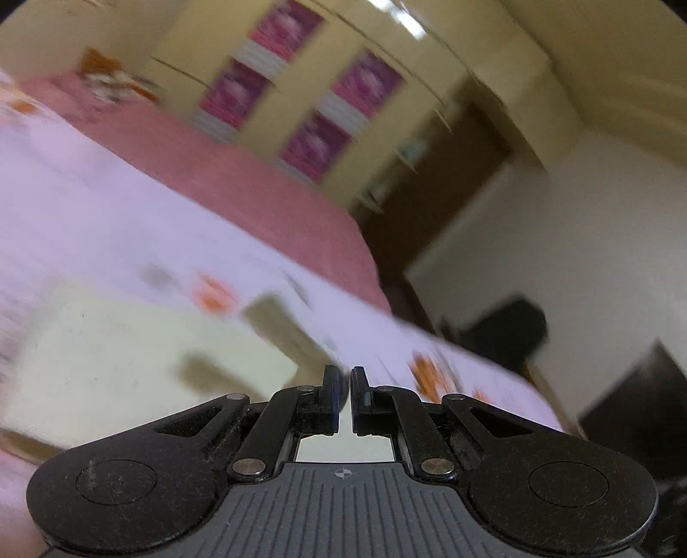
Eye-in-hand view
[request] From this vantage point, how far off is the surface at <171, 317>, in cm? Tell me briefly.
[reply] The camera is 22 cm from the surface at <171, 317>.
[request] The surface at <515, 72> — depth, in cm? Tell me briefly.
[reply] The surface at <515, 72> sits about 191 cm away.
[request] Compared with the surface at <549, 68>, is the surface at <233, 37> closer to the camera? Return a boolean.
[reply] True
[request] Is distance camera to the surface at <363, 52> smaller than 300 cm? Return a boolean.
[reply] True
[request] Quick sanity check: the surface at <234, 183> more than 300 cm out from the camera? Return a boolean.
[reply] False
